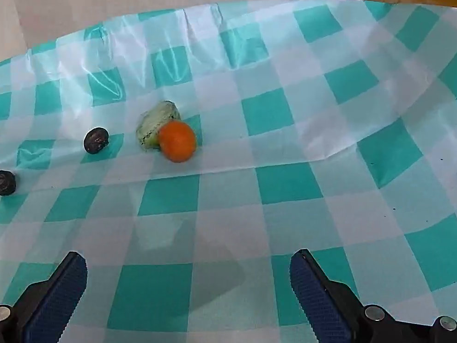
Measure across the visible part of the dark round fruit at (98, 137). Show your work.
Physical size: about 3.9 cm
Edge pixels: (84, 149), (107, 131)
Size in the image = sqrt((107 - 84)^2 + (149 - 131)^2) = 29 px
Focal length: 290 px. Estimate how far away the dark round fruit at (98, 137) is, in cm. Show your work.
Depth = focal length * physical size / size in the image = 290 * 3.9 / 29 = 39.0 cm
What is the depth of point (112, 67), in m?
0.397
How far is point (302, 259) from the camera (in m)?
0.101
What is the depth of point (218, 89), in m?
0.366
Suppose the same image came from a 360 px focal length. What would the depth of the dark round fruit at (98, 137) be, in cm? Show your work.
Depth = focal length * physical size / size in the image = 360 * 3.9 / 29 = 48.4 cm
